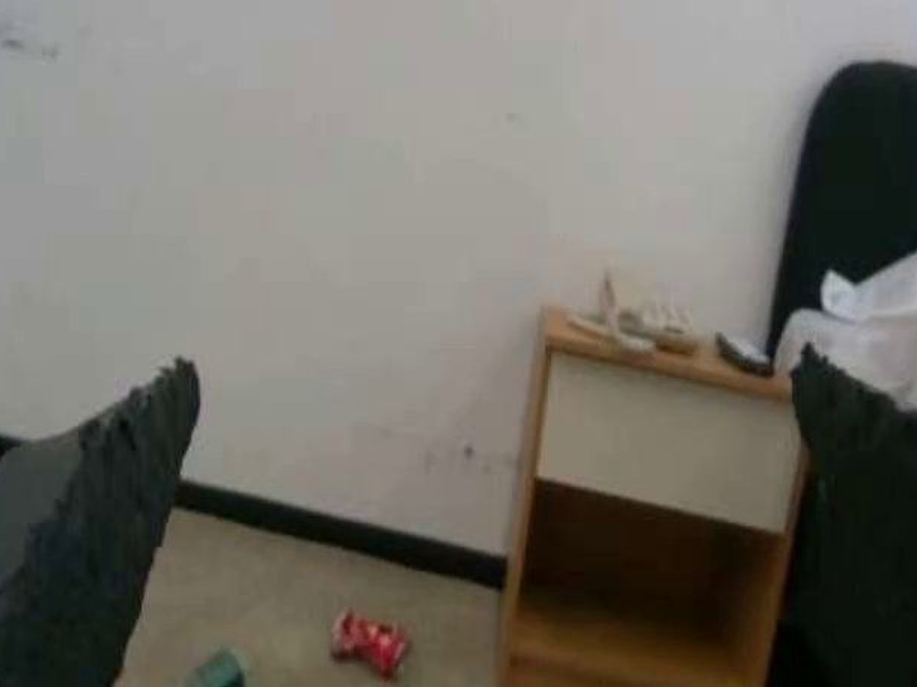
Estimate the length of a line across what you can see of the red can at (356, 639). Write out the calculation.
True size ≈ 12.1 cm
Edge pixels: (331, 630), (403, 657)
Size in pixels = sqrt((403 - 331)^2 + (657 - 630)^2) = 77 px
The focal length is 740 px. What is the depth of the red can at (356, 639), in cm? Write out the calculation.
Depth = focal length * true size / size in pixels = 740 * 12.1 / 77 = 116.3 cm
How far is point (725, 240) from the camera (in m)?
1.364
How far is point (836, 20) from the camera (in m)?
1.288
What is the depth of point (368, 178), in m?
1.420
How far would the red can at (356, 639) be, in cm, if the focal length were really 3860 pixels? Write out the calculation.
Depth = focal length * true size / size in pixels = 3860 * 12.1 / 77 = 606.6 cm
